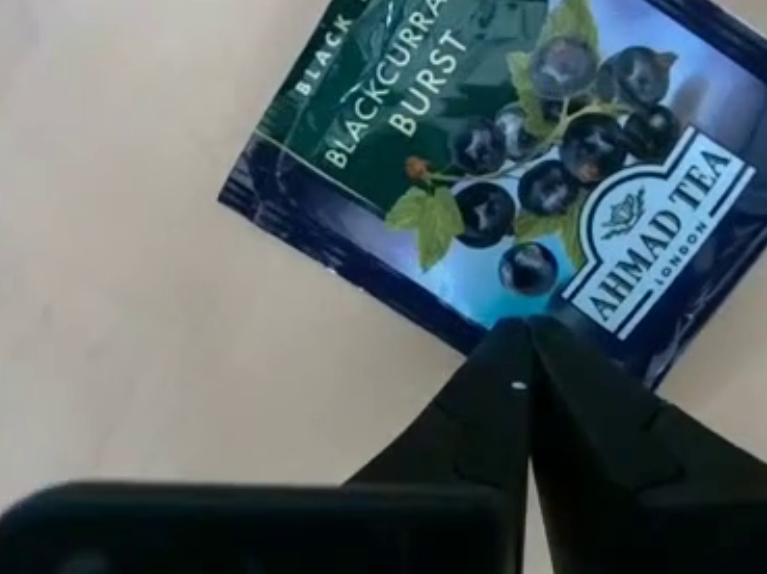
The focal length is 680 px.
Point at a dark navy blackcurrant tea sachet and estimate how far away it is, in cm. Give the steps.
Pixel: (543, 148)
Opposite edges: (329, 7), (736, 278)
Size in the image = sqrt((736 - 329)**2 + (278 - 7)**2) = 489 px
Physical size ~ 7.1 cm
Distance = focal length * physical size / size in the image = 680 * 7.1 / 489 = 9.9 cm
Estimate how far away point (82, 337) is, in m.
0.10
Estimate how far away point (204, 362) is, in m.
0.10
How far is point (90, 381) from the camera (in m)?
0.10
